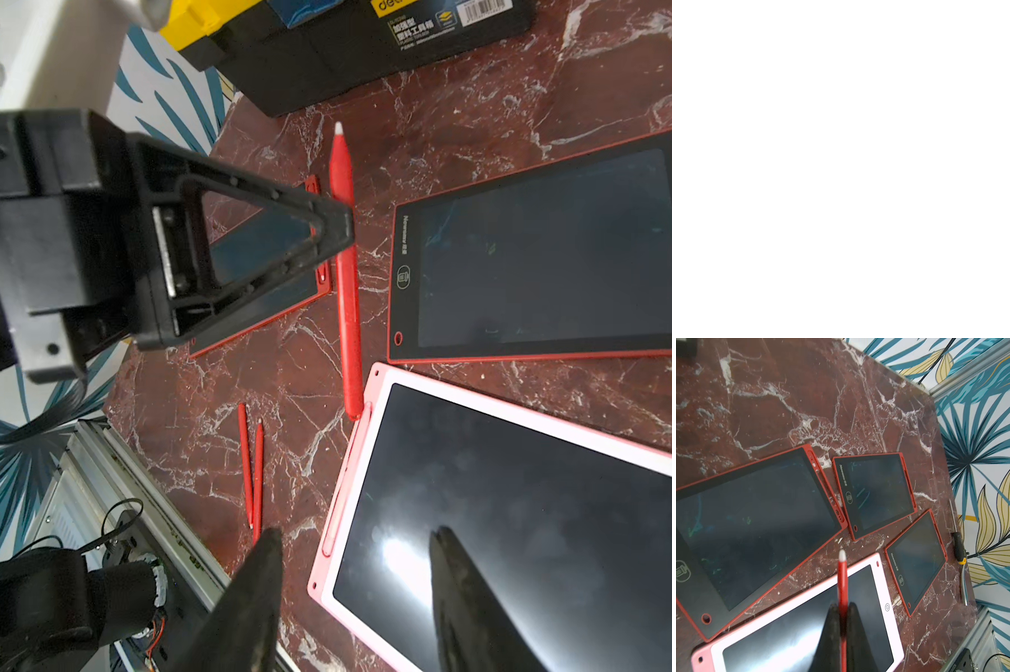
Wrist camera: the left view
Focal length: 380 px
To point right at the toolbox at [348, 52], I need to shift 7 millimetres to the left and 152 millimetres up.
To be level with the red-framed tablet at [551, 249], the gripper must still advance 209 millimetres.
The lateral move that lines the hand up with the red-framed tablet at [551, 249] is 143 millimetres to the right.
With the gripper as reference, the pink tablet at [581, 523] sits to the right.
